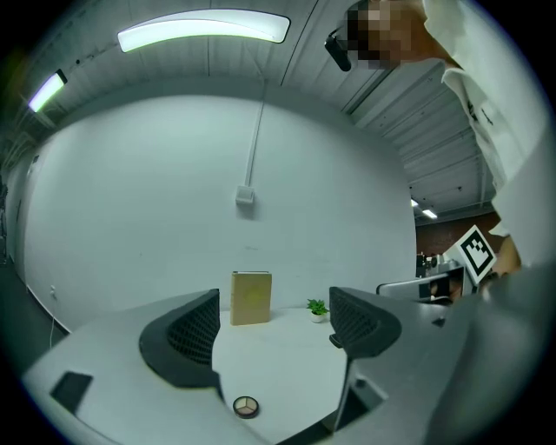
> Next, the distance between the spot at pixel (287,245) and the spot at pixel (225,136).
Options: 77 cm | 157 cm
77 cm
> How far is the spot at pixel (360,128) from where the picture was taken?
Options: 76 cm | 111 cm
111 cm
> So how much further back is the spot at pixel (288,103) than the spot at pixel (287,245), then?
Options: 36 cm | 6 cm | 20 cm | 11 cm
20 cm
> Compute the depth of the spot at pixel (256,279) in camera coordinates.
Options: 16 cm | 51 cm | 28 cm | 91 cm
51 cm
> The spot at pixel (208,202) — depth?
Options: 63 cm | 133 cm
63 cm
